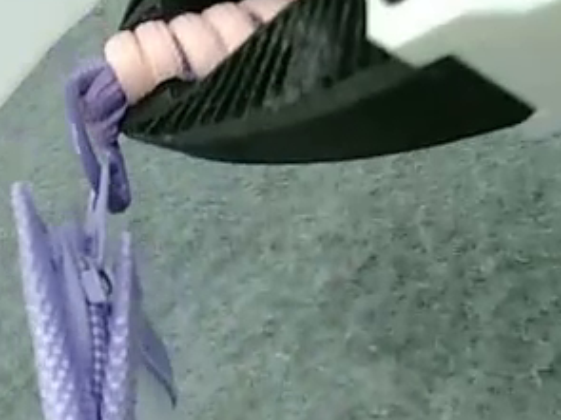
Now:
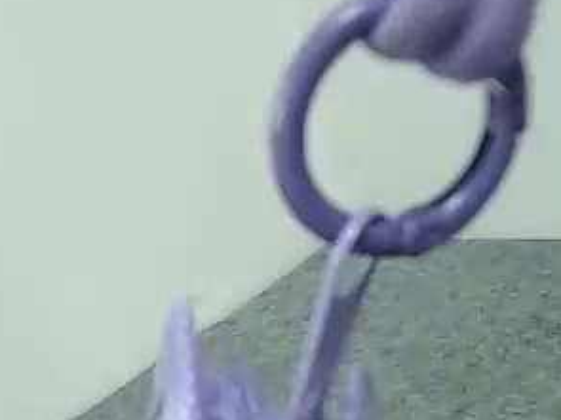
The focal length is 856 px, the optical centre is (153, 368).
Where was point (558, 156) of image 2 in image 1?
out of view
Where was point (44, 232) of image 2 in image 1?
out of view
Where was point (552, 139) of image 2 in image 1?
out of view
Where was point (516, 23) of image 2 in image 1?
moved
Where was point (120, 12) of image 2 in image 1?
out of view
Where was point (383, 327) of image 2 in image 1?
out of view
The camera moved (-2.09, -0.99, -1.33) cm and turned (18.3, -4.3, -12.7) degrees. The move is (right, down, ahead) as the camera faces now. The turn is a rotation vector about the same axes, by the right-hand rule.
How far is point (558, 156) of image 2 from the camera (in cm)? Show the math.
Same point in image 1: out of view, so can't triangulate
Depth: about 66.6 cm
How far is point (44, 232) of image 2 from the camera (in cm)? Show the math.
Same point in image 1: out of view, so can't triangulate
Depth: about 60.3 cm
